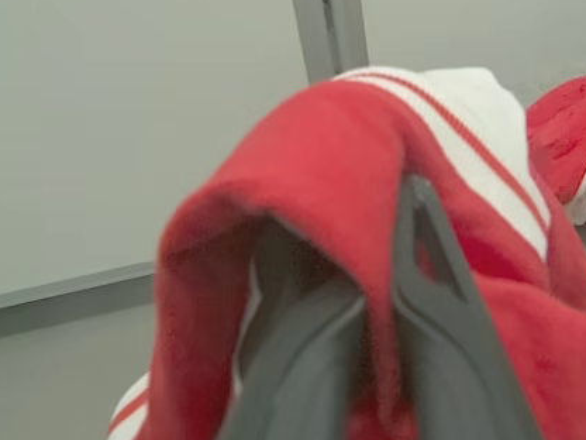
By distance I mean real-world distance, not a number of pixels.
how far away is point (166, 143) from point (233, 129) That's roughly 8.2 centimetres.
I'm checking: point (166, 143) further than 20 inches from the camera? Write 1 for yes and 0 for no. 1
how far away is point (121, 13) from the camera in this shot It's about 76.3 centimetres away.
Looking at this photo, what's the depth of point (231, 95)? Around 82.6 centimetres.
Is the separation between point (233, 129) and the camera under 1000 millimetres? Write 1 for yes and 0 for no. 1
